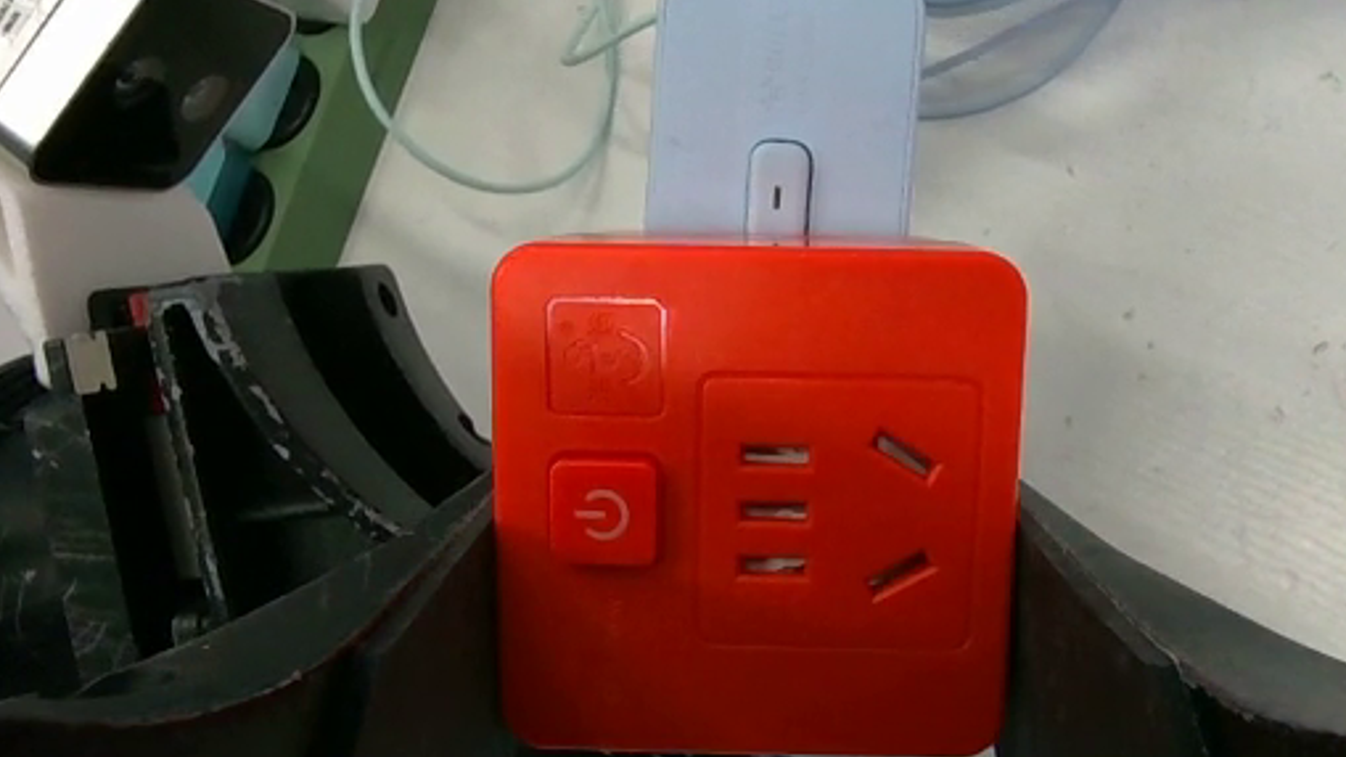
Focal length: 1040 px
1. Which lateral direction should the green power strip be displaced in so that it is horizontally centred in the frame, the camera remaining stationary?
right
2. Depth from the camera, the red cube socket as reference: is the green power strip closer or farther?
farther
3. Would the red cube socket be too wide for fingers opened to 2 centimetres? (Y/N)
Y
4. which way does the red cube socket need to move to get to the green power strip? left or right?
left
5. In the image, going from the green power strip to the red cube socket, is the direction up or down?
down
